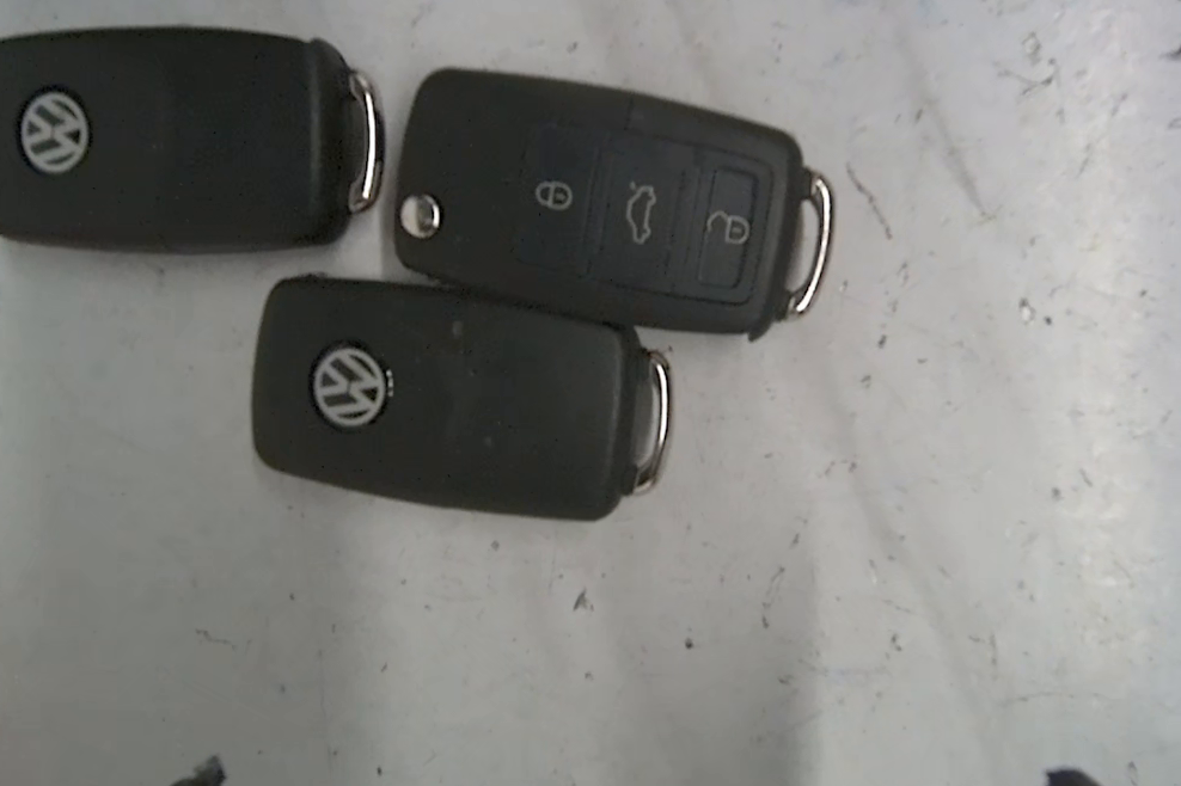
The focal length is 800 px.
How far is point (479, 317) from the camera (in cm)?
12.3
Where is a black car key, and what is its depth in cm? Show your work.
Position in the image: (428, 395)
Opposite edges: (443, 505), (478, 298)
Apparent size = √((478 − 443)² + (505 − 298)²) = 210 px
True size ≈ 3.1 cm
Depth = focal length × true size / apparent size = 800 × 3.1 / 210 = 11.8 cm
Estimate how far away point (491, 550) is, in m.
0.141
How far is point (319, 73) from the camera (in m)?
0.123
